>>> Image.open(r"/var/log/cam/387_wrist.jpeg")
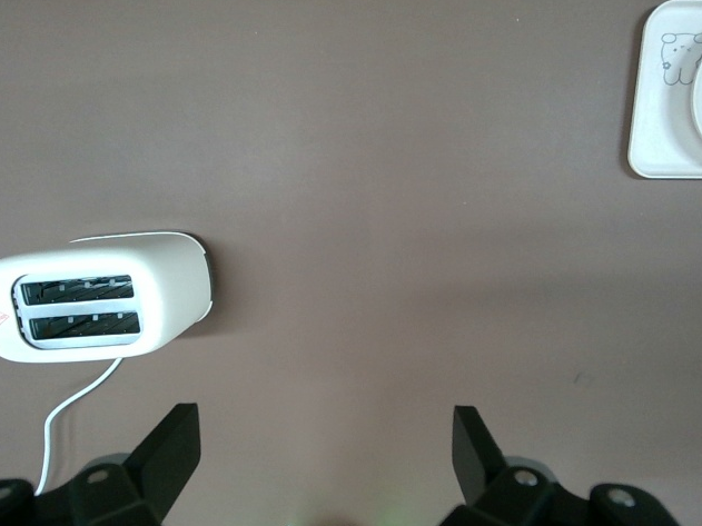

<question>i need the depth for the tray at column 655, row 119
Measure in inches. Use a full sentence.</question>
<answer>The tray at column 655, row 119 appears at a camera distance of 22.4 inches.</answer>
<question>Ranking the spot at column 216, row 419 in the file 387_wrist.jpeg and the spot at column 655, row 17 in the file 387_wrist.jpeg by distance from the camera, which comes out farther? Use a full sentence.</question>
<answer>Seen from the camera, of the spot at column 216, row 419 in the file 387_wrist.jpeg and the spot at column 655, row 17 in the file 387_wrist.jpeg the further one is the spot at column 216, row 419 in the file 387_wrist.jpeg.</answer>
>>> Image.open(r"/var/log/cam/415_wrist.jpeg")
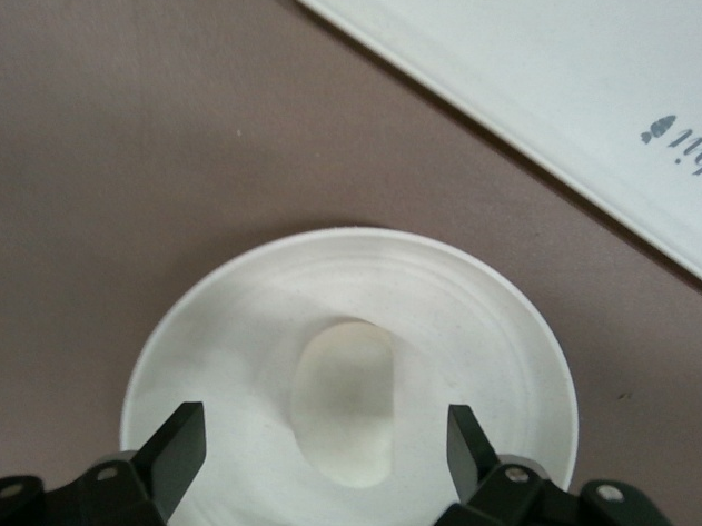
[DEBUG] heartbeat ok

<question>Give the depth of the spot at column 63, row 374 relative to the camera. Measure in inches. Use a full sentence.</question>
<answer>From where the picture was taken, the spot at column 63, row 374 is about 7.7 inches away.</answer>
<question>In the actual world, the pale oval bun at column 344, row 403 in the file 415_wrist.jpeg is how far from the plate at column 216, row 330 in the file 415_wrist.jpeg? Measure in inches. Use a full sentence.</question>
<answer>From the pale oval bun at column 344, row 403 in the file 415_wrist.jpeg to the plate at column 216, row 330 in the file 415_wrist.jpeg it is 2.5 inches.</answer>
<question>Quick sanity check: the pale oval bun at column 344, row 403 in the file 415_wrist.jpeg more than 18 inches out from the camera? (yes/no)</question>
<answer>No</answer>
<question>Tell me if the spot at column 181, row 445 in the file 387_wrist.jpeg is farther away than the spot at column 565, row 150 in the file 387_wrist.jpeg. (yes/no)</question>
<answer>No</answer>
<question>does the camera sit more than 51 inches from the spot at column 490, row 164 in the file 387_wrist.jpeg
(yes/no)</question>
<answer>No</answer>
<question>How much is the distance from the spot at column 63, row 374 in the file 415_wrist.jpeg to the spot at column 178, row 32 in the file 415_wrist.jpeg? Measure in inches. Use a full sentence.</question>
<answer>A straight line from the spot at column 63, row 374 in the file 415_wrist.jpeg to the spot at column 178, row 32 in the file 415_wrist.jpeg would be 6.2 inches long.</answer>
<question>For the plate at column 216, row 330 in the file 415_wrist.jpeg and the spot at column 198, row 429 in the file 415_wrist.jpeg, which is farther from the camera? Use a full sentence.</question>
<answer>Comparing the plate at column 216, row 330 in the file 415_wrist.jpeg with the spot at column 198, row 429 in the file 415_wrist.jpeg, the object at greater depth is the plate at column 216, row 330 in the file 415_wrist.jpeg.</answer>
